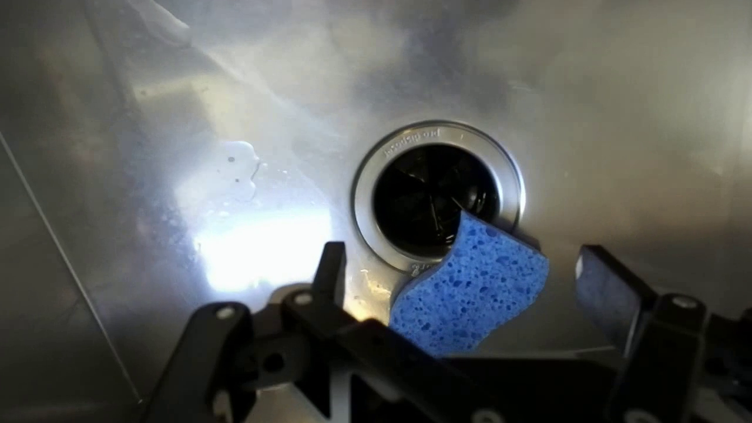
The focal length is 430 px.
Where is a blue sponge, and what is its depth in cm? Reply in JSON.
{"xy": [479, 288], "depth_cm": 30.5}
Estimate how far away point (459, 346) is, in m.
0.318
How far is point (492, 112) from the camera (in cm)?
27.6
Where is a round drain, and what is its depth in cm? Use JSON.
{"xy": [437, 171], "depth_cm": 32.5}
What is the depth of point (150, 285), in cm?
33.6
